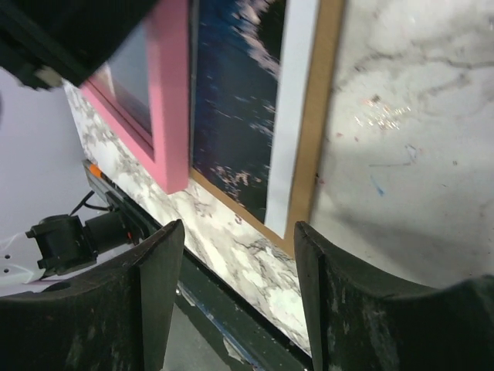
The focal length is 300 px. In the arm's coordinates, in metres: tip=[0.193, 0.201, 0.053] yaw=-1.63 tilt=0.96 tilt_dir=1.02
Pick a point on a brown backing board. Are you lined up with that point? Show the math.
Brown backing board: at (326, 38)
Spot straight below the gripper: (294, 201)
Offset right in the image ≈ 0.014 m
Offset up in the image ≈ 0.083 m
Image right, in the arm's axes = (cos(yaw), sin(yaw)) = (cos(-1.63), sin(-1.63)) = (-0.059, -0.998)
Image up, in the arm's axes = (-sin(yaw), cos(yaw)) = (0.998, -0.059)
Move = offset right × image right + offset up × image up = 0.014 × (-0.059, -0.998) + 0.083 × (0.998, -0.059) = (0.082, -0.019) m
New position = tip + move = (0.193, 0.201) + (0.082, -0.019) = (0.275, 0.182) m
Length of the move = √(0.082² + (-0.019)²) = 0.084 m
Lined up (within 0.02 m)? 0.084 ≥ 0.02, so no
